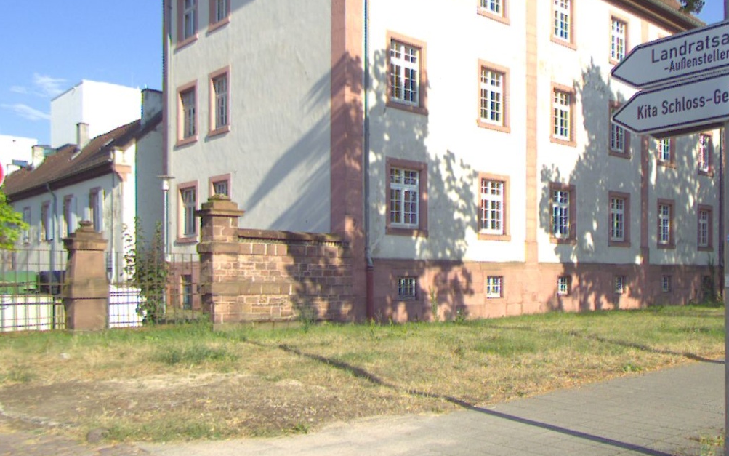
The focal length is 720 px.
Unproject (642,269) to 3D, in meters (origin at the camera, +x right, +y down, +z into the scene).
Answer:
(10.94, 1.57, 27.96)

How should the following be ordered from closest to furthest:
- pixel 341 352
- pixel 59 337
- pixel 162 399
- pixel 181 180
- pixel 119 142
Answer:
pixel 162 399 < pixel 341 352 < pixel 59 337 < pixel 181 180 < pixel 119 142

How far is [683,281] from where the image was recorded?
30150 mm

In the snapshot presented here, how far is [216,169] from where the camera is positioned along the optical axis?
23.6m

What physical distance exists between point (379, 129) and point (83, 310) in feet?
29.1

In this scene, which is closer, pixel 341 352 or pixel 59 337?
pixel 341 352

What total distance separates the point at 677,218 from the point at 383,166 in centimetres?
1691

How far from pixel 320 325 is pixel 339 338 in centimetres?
337

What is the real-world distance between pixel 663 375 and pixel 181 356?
22.9 feet

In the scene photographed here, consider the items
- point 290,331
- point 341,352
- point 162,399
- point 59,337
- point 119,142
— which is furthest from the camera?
point 119,142

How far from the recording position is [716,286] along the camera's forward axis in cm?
3213

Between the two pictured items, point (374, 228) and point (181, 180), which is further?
point (181, 180)

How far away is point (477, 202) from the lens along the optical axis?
71.3ft

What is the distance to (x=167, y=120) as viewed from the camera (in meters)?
26.4

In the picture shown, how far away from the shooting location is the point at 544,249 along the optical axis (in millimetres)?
23894

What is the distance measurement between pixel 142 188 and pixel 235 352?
65.6 ft

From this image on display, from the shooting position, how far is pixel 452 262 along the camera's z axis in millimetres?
20862

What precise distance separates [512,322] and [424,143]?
546 cm

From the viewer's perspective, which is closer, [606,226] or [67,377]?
[67,377]

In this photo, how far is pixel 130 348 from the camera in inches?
462

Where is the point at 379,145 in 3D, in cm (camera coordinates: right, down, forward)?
(42, -210, 1929)

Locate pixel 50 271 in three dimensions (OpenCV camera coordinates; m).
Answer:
(-6.06, 0.83, 14.16)

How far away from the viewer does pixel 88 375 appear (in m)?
9.84
